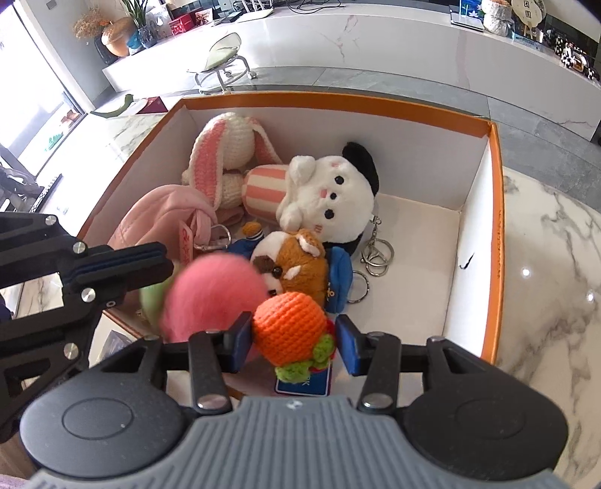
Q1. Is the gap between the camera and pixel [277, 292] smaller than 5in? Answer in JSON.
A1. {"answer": false}

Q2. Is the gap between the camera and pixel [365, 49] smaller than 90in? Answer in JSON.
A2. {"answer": true}

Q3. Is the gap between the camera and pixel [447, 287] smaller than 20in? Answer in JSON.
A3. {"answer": true}

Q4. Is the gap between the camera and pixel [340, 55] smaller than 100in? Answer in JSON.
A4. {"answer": true}

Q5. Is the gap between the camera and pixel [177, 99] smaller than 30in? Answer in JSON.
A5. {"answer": false}

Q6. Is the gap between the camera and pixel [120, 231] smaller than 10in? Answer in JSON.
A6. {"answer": true}

